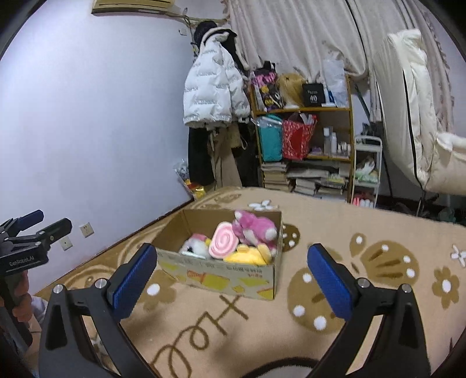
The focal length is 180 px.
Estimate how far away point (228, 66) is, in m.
1.023
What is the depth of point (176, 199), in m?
1.512
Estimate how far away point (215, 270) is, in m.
0.282
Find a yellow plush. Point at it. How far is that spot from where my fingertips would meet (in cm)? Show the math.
Where the fingertips would meet: at (233, 242), depth ≈ 12.9 cm
Yellow plush: at (258, 255), depth ≈ 27.1 cm
Forward = object depth - fingertip depth = 27.1 - 12.9 = 14.2 cm
Right of the fingertips ≈ 4.0 cm
Down from the fingertips ≈ 6.2 cm
Distance = √(forward² + right² + down²) = √(14.2² + 4.0² + 6.2²) = 16.0 cm
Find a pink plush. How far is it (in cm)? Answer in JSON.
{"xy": [253, 230], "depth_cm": 30.7}
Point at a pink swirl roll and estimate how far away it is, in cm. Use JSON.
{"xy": [224, 244], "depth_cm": 35.6}
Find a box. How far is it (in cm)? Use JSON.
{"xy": [251, 281], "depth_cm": 27.3}
